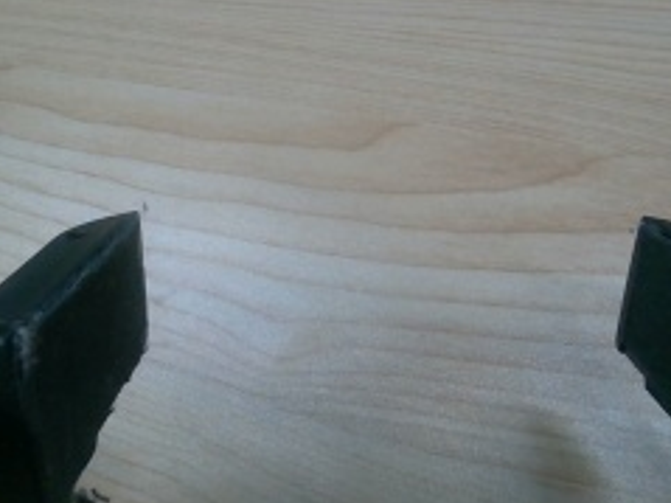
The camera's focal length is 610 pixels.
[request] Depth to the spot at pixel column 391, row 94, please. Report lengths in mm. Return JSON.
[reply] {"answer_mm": 177}
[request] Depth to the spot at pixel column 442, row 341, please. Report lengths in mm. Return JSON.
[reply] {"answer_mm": 131}
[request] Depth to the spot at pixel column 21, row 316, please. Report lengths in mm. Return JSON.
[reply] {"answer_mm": 67}
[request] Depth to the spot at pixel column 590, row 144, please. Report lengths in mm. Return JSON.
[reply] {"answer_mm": 159}
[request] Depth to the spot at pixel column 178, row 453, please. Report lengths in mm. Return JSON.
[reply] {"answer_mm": 121}
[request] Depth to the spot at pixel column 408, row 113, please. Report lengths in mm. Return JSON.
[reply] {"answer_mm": 172}
